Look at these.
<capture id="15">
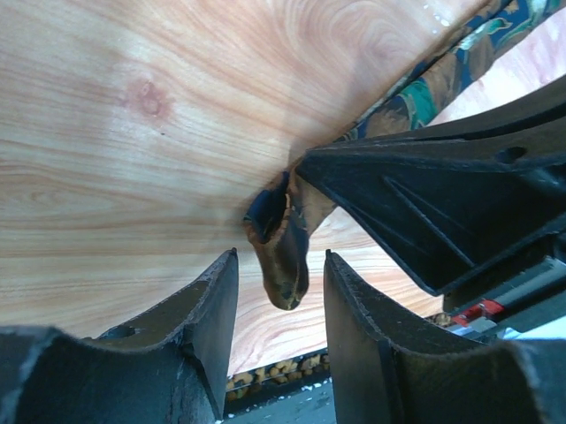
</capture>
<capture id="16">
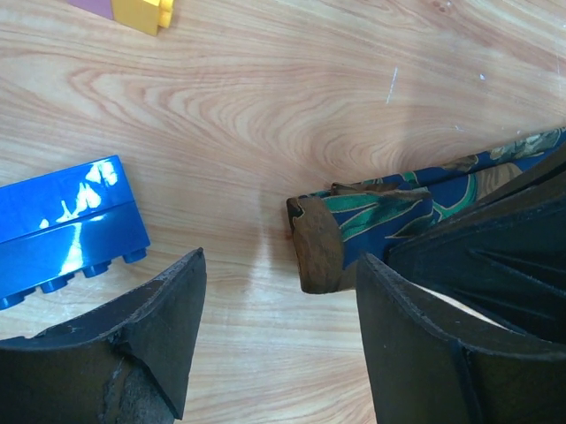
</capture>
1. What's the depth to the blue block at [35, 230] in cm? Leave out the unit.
14.1
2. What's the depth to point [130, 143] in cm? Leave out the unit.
18.1
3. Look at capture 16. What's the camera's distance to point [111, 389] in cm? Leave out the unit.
6.5
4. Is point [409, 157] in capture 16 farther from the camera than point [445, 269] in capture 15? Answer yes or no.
yes
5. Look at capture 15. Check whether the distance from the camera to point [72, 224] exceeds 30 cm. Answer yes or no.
no
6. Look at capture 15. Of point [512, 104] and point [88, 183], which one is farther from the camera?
point [512, 104]
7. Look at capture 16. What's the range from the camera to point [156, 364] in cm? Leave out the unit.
8.9
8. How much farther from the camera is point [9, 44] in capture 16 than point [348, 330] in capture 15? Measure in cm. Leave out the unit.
7.4
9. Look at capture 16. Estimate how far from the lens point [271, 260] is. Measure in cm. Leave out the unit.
20.6
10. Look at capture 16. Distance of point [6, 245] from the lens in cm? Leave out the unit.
13.9
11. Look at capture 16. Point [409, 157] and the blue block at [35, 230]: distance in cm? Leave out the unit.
19.6
